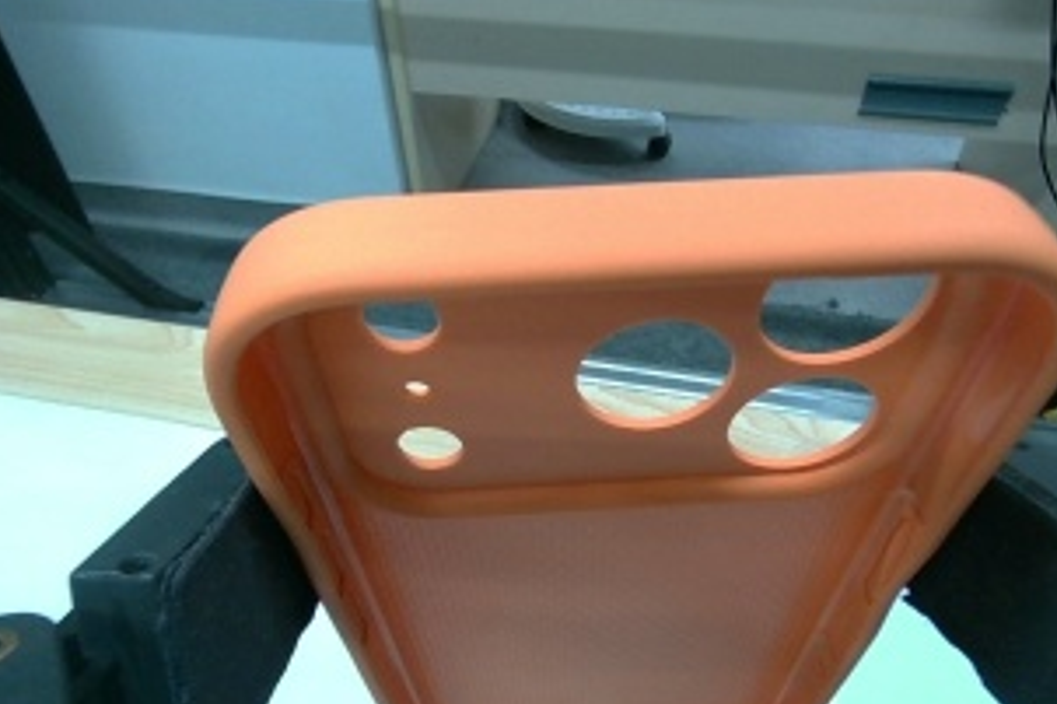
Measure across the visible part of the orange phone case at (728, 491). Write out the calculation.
Real size ≈ 6.9 cm
Endpoints: (277, 514), (987, 478)
Size in the image = √((987 − 277)² + (514 − 478)²) = 711 px
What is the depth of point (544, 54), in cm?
128.5
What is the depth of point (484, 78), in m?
1.338
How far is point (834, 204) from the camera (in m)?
0.058
